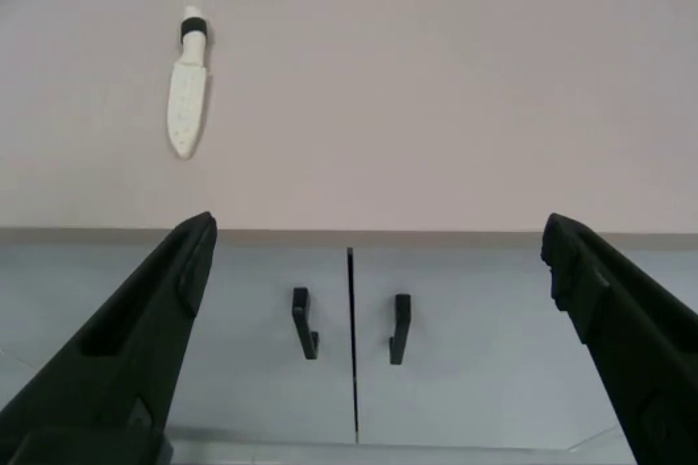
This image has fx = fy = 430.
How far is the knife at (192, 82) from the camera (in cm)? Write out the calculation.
True span ≈ 3.1 cm
Endpoints: (170, 80), (207, 84)
Apparent span = √((207 - 170)² + (84 - 80)²) = 37 px
Depth = focal length × true span / apparent span = 430 × 3.1 / 37 = 36.0 cm
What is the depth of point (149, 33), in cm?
39.5
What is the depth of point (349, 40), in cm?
38.4
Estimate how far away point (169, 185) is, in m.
0.289
